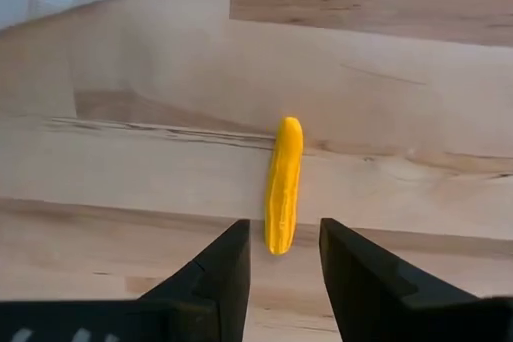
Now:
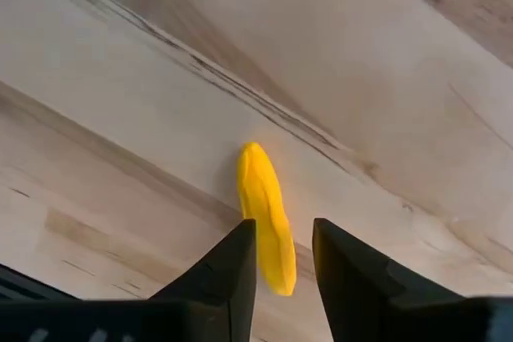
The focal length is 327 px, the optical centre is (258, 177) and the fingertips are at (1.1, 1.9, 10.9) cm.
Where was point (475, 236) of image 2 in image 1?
[436, 157]
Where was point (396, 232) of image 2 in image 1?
[372, 182]
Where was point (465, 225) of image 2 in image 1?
[423, 152]
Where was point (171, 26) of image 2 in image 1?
[146, 118]
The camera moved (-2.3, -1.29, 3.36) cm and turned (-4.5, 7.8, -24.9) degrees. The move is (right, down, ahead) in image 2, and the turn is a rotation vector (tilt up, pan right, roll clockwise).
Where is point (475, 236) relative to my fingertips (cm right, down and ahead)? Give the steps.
Same point in image 1: (436, 157)
Lens distortion: small
Without the rotation = (436, 157) rotated by (4.5, -7.8, 24.9) degrees = (381, 197)
Parallax in x = 381 - 475 = -94 px
Pixels from centre = 381 - 258 = 123 px
Depth = (focal length · move right - pixels from centre · move ahead) / parallax = (327 · (-2.3) - 123 · 3.36) / (-94) = (-752.1 - 413.28) / (-94) = -1165.38 / (-94) = 12.4 cm
Right of the camera = (x - centre x) · depth / focal length = (475 - 258) · 12.4 / 327 = 8.2 cm
Down from the camera = (y - centre y) · depth / focal length = (236 - 177) · 12.4 / 327 = 2.2 cm
From the fingertips = (right, down, depth) - fingertips = (8.2, 2.2, 12.4) - (1.1, 1.9, 10.9) = (7.1, 0.3, 1.5) cm
Between the fingers? no
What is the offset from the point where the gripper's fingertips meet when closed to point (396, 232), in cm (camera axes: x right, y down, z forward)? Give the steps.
Same point in image 1: (372, 182)
Lens distortion: small
Without the rotation = (372, 182) rotated by (4.5, -7.8, 24.9) degrees = (318, 194)
Parallax in x = 318 - 396 = -78 px
Pixels from centre = 318 - 258 = 60 px
Depth = (focal length · move right - pixels from centre · move ahead) / parallax = (327 · (-2.3) - 60 · 3.36) / (-78) = (-752.1 - 201.6) / (-78) = -953.7 / (-78) = 12.2 cm
Right of the camera = (x - centre x) · depth / focal length = (396 - 258) · 12.2 / 327 = 5.1 cm
Down from the camera = (y - centre y) · depth / focal length = (232 - 177) · 12.2 / 327 = 2.1 cm
From the fingertips = (right, down, depth) - fingertips = (5.1, 2.1, 12.2) - (1.1, 1.9, 10.9) = (4.0, 0.2, 1.3) cm
Between the fingers? maybe
